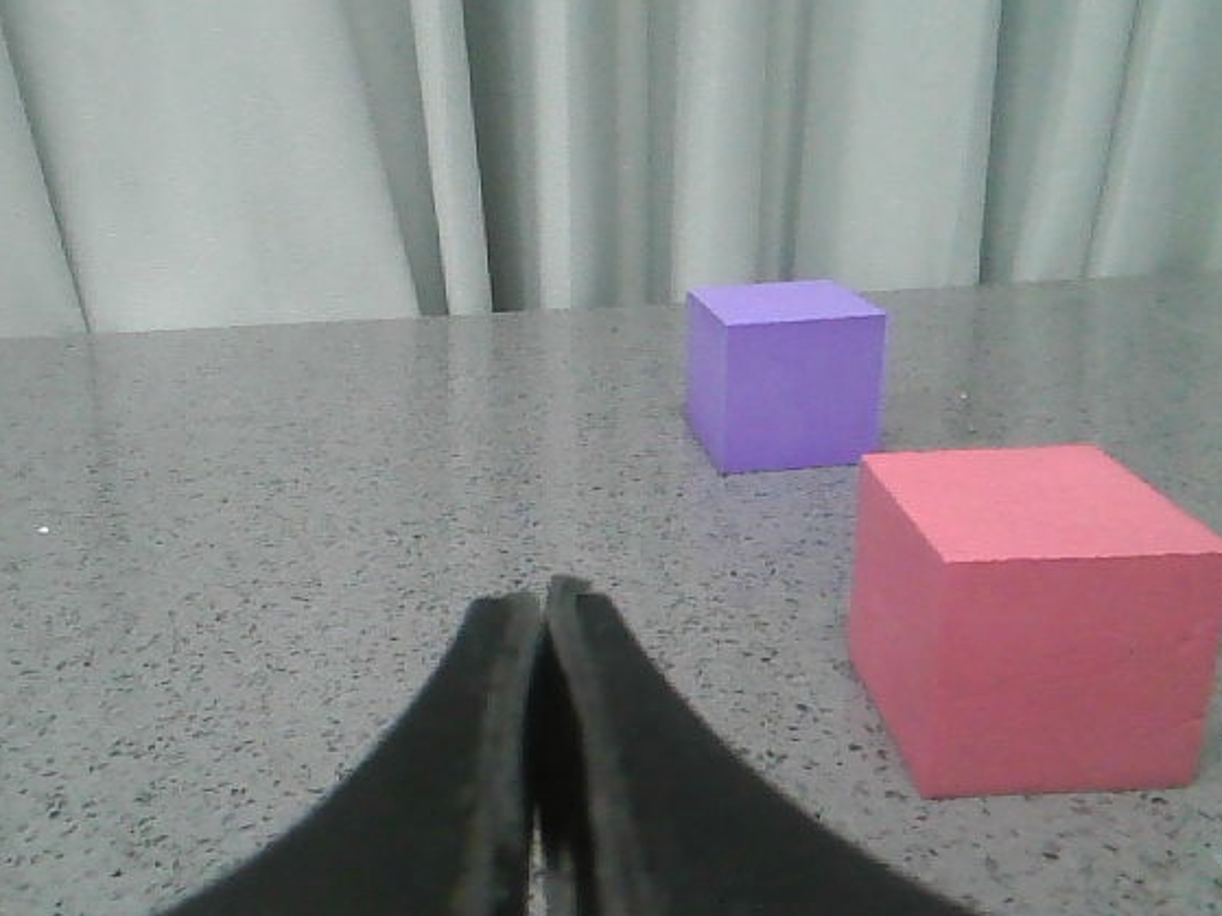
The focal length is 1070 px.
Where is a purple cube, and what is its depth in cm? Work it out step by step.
Pixel: (785, 357)
Edges: (687, 382), (881, 369)
Size in pixels = √((881 − 687)² + (382 − 369)²) = 194 px
Actual size ≈ 7.9 cm
Depth = focal length × actual size ÷ size in pixels = 1070 × 7.9 ÷ 194 = 43.6 cm
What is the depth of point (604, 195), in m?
0.666
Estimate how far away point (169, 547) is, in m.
0.372
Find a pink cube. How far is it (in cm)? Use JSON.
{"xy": [1039, 602], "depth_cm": 22.2}
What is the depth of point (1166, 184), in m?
0.677
